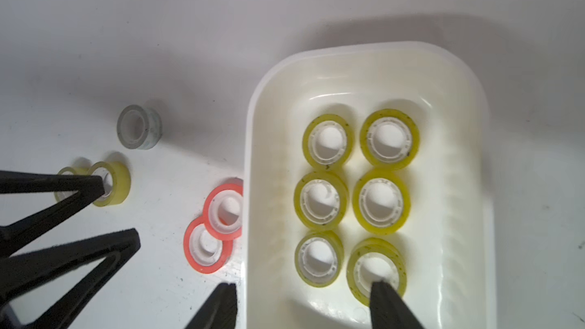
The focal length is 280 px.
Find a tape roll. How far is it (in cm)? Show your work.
Position in the image: (374, 248)
Endpoints: (347, 278), (403, 261)
Size in pixels = √((403 − 347)² + (278 − 261)²) = 59 px
True size ≈ 4.8 cm
Depth = focal length × true size / size in pixels = 280 × 4.8 / 59 = 22.8 cm
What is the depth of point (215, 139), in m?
0.295
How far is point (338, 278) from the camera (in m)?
0.250
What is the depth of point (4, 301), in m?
0.110
